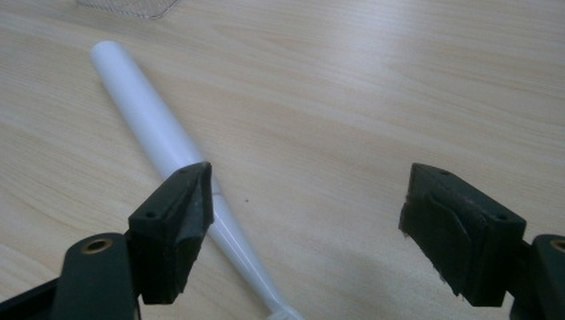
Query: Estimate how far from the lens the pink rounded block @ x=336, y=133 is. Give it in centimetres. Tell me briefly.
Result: This image doesn't seem to have a pink rounded block in it.
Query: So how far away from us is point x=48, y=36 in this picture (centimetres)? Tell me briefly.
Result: Looks like 25.0 cm.
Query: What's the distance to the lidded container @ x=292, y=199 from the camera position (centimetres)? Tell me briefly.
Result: I'd need a view that shows the lidded container, and this one doesn't.
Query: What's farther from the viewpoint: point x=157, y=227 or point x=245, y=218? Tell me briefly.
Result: That's point x=245, y=218.
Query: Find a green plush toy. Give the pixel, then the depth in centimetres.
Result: I can't see the green plush toy here.
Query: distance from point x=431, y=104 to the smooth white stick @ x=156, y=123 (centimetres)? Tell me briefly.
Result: Straight line: 17.5 cm.
